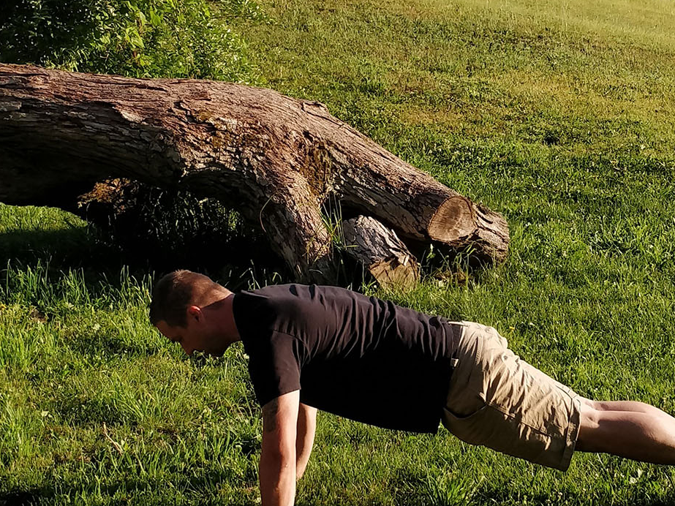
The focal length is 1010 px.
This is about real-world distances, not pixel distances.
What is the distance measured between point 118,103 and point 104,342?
6.58 feet

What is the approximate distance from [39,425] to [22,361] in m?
0.95

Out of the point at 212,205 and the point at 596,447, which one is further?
the point at 212,205

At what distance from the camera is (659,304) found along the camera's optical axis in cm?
776

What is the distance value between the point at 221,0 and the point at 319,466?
1093 cm

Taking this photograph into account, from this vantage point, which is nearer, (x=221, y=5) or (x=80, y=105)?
(x=80, y=105)

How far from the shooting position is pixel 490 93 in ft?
52.7

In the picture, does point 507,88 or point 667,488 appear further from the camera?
point 507,88

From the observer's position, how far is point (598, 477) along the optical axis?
5.27 metres

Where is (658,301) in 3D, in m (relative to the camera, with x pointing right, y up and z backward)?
(2.53, -0.38, -7.81)

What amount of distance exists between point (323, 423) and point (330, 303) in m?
1.64

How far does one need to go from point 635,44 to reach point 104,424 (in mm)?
16886

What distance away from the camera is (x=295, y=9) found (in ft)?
70.5

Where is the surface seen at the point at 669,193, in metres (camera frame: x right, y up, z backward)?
(3.69, 0.66, -10.93)

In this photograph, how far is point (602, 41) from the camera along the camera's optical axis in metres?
20.3

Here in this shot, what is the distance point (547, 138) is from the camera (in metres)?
13.6

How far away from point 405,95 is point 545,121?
99.6 inches

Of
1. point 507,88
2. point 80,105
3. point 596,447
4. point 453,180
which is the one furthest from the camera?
point 507,88

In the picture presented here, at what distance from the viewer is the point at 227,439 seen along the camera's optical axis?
5.78m

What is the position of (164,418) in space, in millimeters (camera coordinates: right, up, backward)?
(-993, -959, -6074)

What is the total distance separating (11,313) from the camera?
295 inches

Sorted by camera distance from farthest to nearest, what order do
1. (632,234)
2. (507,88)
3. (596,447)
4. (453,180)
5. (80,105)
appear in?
(507,88) → (453,180) → (632,234) → (80,105) → (596,447)

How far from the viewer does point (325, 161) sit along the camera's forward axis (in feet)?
27.7
